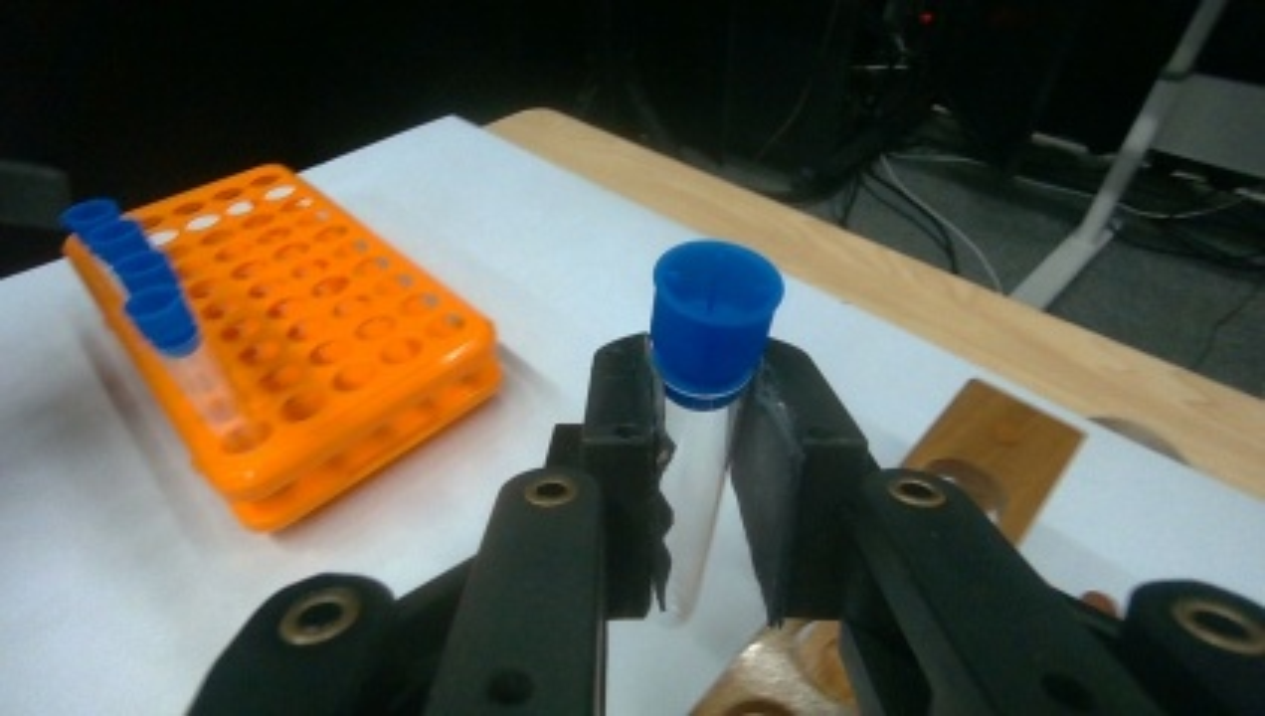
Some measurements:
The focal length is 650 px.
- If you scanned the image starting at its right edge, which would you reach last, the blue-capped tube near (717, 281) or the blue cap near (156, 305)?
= the blue cap
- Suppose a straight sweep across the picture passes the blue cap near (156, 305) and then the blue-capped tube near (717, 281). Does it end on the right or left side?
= right
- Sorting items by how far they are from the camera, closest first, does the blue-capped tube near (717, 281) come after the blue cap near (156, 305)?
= no
